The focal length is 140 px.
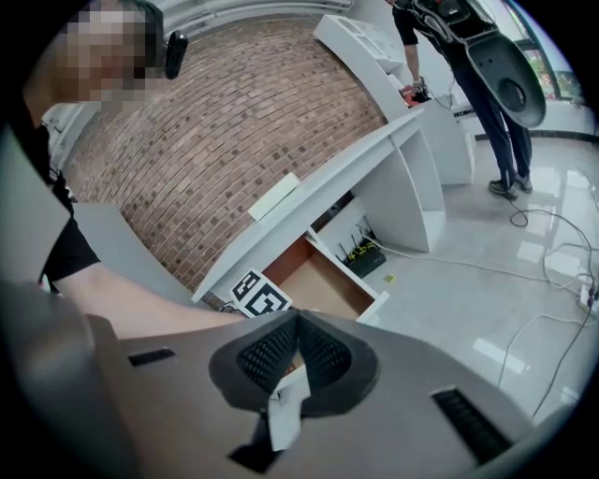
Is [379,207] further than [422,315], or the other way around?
[379,207]

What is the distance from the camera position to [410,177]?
0.510 m

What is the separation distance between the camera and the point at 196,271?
78.3 centimetres

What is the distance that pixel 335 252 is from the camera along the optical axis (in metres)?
0.997

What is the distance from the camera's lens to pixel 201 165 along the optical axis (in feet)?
2.214

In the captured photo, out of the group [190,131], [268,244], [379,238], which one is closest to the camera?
[268,244]

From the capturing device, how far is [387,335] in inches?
2.55

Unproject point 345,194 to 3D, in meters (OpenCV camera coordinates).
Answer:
(0.320, -0.345, 0.984)

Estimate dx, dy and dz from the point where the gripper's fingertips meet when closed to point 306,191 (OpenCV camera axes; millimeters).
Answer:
(17, -173, 224)

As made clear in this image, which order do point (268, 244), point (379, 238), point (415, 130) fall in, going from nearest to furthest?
point (268, 244), point (415, 130), point (379, 238)

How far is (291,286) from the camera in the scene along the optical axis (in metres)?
0.473

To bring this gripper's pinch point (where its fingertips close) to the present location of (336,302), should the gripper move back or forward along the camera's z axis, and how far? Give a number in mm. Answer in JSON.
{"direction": "forward", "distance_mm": 280}

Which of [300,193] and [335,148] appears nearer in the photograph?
[300,193]

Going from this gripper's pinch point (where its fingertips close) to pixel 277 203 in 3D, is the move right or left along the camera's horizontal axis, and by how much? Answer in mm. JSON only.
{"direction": "left", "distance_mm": 94}

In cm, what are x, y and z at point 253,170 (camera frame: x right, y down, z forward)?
(-29.9, -43.0, 78.5)

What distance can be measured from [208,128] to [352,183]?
91.7cm

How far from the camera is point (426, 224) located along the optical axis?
2.562ft

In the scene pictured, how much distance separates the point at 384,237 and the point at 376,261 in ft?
0.765

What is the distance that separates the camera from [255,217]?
0.544m

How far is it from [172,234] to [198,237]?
0.178 meters

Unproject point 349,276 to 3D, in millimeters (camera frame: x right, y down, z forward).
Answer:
(112, 84, 319)

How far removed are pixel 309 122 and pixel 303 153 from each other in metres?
0.262

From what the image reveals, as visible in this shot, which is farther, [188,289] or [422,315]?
[188,289]

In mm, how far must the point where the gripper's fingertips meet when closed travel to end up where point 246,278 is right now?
165

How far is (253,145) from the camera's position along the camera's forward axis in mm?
750

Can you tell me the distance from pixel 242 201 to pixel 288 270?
1.845 feet

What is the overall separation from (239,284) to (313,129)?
3.537ft
